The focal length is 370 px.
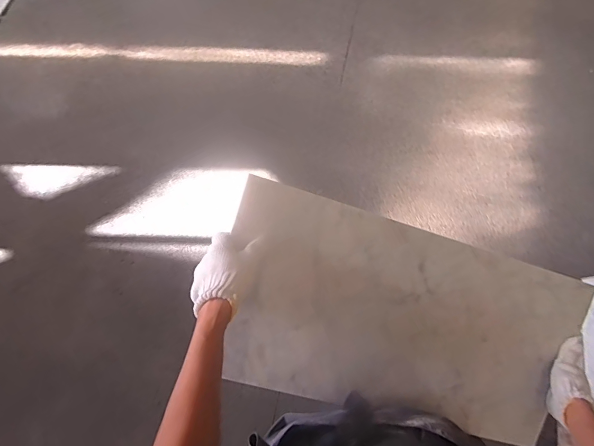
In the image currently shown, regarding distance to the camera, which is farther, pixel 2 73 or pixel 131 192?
pixel 2 73

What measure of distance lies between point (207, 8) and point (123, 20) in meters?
0.473

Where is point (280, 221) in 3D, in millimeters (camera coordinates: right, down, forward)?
(-23, -2, 526)

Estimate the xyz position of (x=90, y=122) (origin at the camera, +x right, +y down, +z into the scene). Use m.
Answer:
(-0.907, -0.439, 1.658)

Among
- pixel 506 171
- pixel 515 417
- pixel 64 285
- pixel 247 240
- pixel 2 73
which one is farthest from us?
pixel 2 73

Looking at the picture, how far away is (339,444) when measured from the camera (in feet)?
1.431

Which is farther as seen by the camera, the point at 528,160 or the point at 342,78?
the point at 342,78

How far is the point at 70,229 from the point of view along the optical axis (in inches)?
57.87

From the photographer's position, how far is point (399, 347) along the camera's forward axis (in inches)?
23.43

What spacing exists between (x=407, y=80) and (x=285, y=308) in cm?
151.8

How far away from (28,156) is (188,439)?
1679mm

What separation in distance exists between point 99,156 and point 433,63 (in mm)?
1565

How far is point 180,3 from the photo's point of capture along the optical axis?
216.3cm

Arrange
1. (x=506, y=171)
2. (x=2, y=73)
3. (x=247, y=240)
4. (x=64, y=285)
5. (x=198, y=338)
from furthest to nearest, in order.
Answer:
(x=2, y=73) > (x=506, y=171) > (x=64, y=285) > (x=247, y=240) > (x=198, y=338)

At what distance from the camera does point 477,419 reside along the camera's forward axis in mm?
625

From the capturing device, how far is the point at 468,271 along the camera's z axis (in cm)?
58.2

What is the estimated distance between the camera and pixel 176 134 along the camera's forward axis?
67.09 inches

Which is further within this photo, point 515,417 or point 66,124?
point 66,124

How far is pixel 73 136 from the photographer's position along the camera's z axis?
163.1 centimetres

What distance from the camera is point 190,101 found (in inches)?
67.82

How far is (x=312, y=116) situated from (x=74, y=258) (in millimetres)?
1237

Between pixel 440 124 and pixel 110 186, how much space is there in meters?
1.485

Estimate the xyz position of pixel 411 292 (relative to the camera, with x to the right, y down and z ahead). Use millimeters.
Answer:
(180, 109, 581)
